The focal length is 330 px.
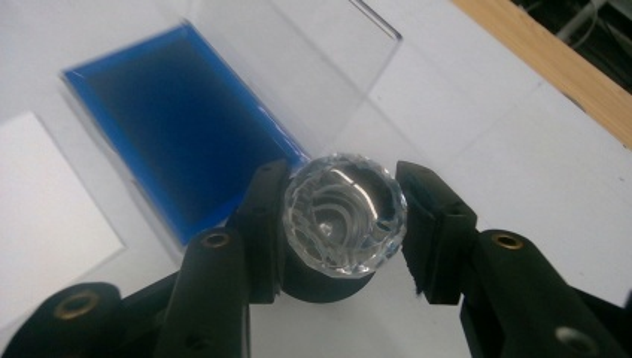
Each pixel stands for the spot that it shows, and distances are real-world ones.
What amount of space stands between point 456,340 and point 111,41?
29.1cm

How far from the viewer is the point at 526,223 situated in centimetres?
21.5

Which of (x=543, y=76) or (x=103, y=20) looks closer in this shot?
(x=103, y=20)

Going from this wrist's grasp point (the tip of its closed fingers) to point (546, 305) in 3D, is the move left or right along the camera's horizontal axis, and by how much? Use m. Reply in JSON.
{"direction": "right", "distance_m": 0.029}

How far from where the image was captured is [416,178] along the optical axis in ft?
0.298

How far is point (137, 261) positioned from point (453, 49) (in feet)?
0.928

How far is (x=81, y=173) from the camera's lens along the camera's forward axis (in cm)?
18.3

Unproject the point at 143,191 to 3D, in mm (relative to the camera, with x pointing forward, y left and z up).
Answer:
(171, 91, -7)

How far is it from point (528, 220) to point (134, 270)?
242 mm

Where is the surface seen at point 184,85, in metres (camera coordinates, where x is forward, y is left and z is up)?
(0.201, 0.082, 0.058)

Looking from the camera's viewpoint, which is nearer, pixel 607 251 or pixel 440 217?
pixel 440 217

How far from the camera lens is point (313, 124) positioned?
22.1 centimetres

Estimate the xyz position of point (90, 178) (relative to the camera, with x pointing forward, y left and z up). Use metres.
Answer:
(0.182, 0.127, 0.000)

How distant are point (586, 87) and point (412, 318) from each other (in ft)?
0.984

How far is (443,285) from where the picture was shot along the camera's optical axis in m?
0.080

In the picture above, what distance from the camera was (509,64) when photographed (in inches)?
11.02

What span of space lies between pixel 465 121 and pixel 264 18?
0.578 ft

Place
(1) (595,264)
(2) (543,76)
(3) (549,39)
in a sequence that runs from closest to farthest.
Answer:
1. (1) (595,264)
2. (2) (543,76)
3. (3) (549,39)

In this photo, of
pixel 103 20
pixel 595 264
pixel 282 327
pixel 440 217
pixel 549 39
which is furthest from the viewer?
pixel 549 39

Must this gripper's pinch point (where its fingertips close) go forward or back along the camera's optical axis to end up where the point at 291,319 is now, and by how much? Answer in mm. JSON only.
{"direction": "forward", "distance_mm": 55}

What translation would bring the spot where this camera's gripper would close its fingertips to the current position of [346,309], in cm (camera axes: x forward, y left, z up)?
(6.2, -0.8, -6.4)

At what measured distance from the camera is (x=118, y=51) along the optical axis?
0.669 feet

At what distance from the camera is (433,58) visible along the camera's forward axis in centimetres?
26.8

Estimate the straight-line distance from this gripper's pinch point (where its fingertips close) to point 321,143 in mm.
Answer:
108

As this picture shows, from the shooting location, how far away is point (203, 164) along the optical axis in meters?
0.181

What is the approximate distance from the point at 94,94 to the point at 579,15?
65.83 inches

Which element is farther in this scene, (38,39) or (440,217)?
(38,39)
